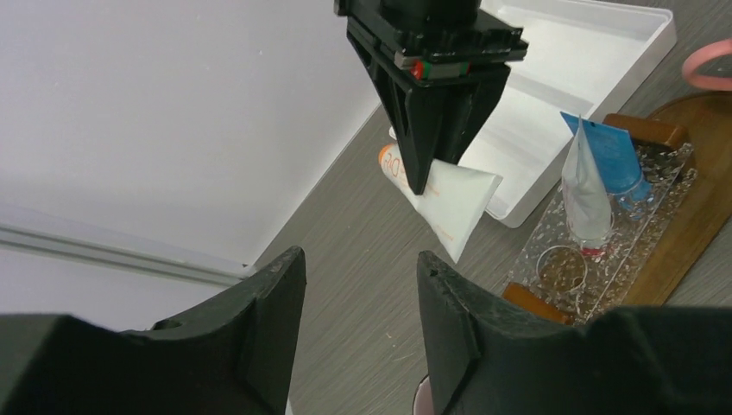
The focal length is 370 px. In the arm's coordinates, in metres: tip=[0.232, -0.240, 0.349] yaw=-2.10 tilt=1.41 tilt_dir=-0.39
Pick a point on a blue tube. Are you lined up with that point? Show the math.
Blue tube: pixel (608, 138)
Going straight down, the gripper lands at: (587, 343)
Offset right in the picture ≈ 0.086 m
Offset up in the picture ≈ 0.103 m
Picture right, in the arm's axes = (cos(yaw), sin(yaw)) = (cos(-2.10), sin(-2.10)) = (-0.505, -0.863)
Picture up, in the arm's axes = (-sin(yaw), cos(yaw)) = (0.863, -0.505)
Move = offset right × picture right + offset up × picture up = 0.086 × (-0.505, -0.863) + 0.103 × (0.863, -0.505) = (0.045, -0.126) m
Goal = tip + move = (0.232, -0.240) + (0.045, -0.126) = (0.277, -0.366) m
Distance to move = √(0.045² + (-0.126)²) = 0.134 m
Lined up (within 0.02 m)? 0.134 ≥ 0.02, so no
